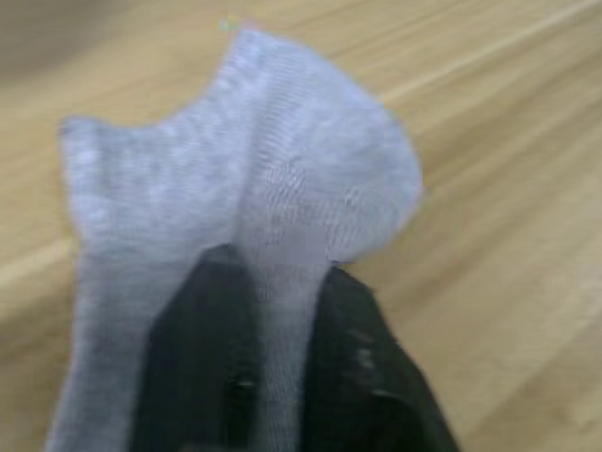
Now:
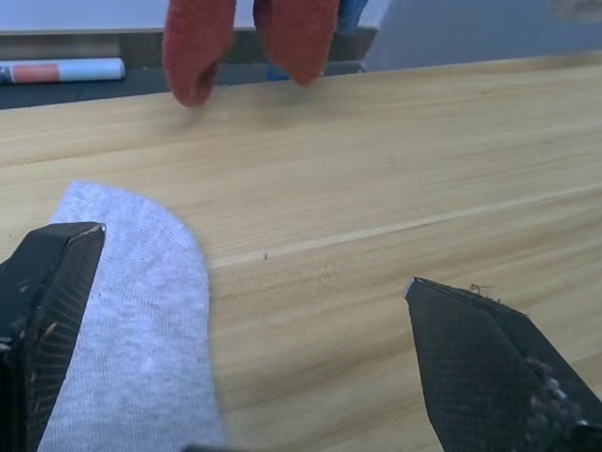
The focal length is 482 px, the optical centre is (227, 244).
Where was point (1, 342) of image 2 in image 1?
on the gripper
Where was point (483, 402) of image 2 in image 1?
on the gripper
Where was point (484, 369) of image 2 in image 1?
on the gripper
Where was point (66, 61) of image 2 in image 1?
out of view
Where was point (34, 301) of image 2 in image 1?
on the gripper
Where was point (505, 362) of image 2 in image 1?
on the gripper
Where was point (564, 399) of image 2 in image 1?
on the gripper
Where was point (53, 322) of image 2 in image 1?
on the gripper
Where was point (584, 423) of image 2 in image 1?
on the gripper
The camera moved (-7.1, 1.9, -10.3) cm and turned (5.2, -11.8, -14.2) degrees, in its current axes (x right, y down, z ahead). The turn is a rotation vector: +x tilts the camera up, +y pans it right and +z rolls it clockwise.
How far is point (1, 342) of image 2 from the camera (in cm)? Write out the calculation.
Match in image 1: it moves with the camera, so can't triangulate
Estimated depth ≈ 6.1 cm
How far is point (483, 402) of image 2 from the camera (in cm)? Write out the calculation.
Match in image 1: it moves with the camera, so can't triangulate
Estimated depth ≈ 7.6 cm
